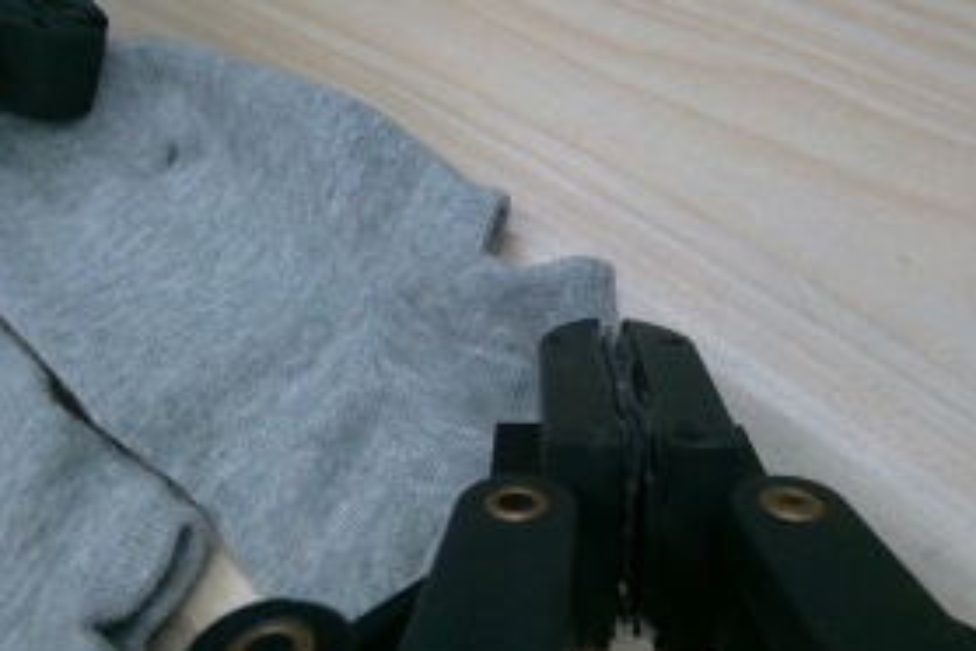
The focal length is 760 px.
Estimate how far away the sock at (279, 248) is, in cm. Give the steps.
Physical span ~ 7.8 cm
Edge pixels: (133, 447), (377, 115)
Apparent span = sqrt((377 - 133)**2 + (447 - 115)**2) = 412 px
Depth = focal length * physical span / apparent span = 760 * 7.8 / 412 = 14.4 cm
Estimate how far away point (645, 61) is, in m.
0.165
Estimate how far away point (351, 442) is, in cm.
11.6
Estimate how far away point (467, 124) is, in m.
0.165
